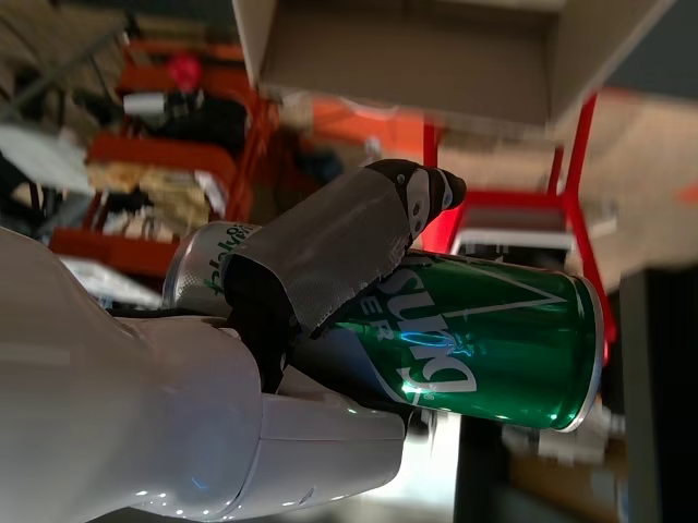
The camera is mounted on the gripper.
[request] depth of the box @ x=436, y=53
(Unit: meters)
[reply] 0.33
